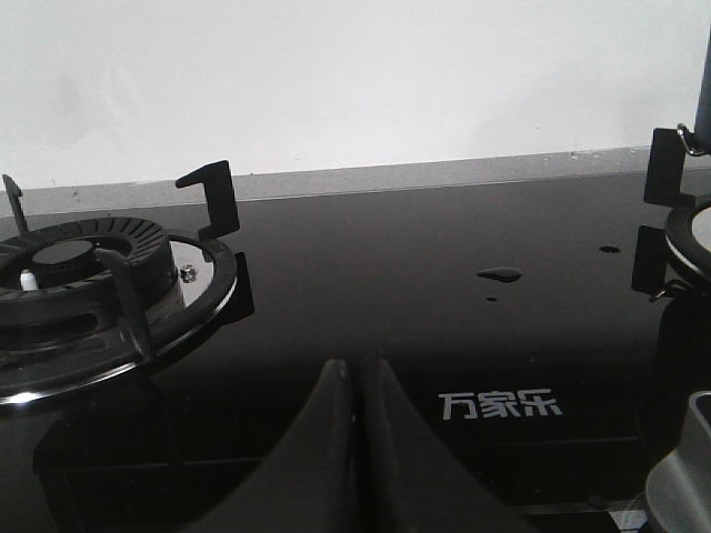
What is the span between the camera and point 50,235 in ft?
1.092

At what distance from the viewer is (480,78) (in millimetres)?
520

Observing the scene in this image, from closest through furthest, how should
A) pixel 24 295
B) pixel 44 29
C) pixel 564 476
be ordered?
pixel 564 476
pixel 24 295
pixel 44 29

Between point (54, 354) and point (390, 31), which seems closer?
point (54, 354)

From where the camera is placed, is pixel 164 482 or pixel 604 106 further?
pixel 604 106

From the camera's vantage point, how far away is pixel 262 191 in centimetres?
50.2

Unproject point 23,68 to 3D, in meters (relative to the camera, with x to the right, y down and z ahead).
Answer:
(-0.308, -0.161, 0.508)

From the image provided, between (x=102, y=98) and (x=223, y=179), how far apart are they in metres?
0.243

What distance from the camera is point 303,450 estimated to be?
0.073 meters

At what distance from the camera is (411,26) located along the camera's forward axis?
0.500 metres

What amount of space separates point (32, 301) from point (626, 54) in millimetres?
518

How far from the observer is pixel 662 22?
0.502 metres

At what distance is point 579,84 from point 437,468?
531 mm

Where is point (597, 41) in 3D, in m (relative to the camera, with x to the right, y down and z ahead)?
(0.223, -0.185, 0.508)

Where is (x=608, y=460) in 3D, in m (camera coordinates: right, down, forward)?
(0.086, 0.075, 0.188)

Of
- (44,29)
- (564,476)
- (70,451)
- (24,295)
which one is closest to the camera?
(564,476)

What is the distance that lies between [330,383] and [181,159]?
0.491m

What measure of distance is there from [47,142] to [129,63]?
0.118 meters

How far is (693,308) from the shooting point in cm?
26.9

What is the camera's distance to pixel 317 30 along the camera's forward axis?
1.640 ft

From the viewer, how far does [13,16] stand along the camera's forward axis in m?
0.489

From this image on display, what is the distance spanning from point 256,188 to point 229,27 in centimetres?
14.7

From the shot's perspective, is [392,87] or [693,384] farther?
[392,87]
